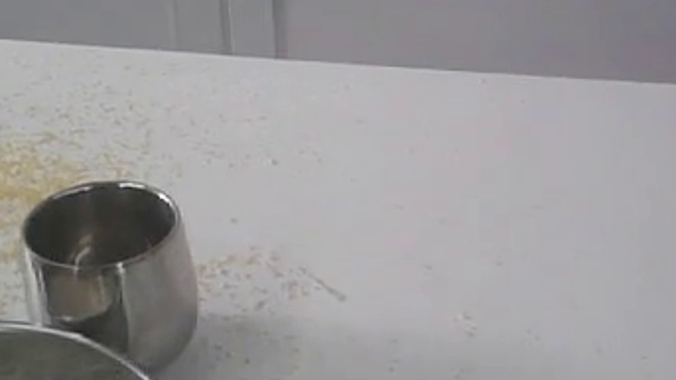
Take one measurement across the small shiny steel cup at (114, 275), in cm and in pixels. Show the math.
Physical span: about 7.7 cm
Edge pixels: (24, 275), (194, 275)
Span in the image = 194 - 24 = 170 px
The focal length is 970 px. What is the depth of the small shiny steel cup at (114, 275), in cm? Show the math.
Distance = focal length * physical span / span in the image = 970 * 7.7 / 170 = 43.9 cm
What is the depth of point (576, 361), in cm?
48.1
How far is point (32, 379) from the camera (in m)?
0.43
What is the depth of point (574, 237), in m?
0.56
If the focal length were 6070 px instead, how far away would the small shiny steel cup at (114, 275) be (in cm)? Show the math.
Distance = focal length * physical span / span in the image = 6070 * 7.7 / 170 = 274.9 cm
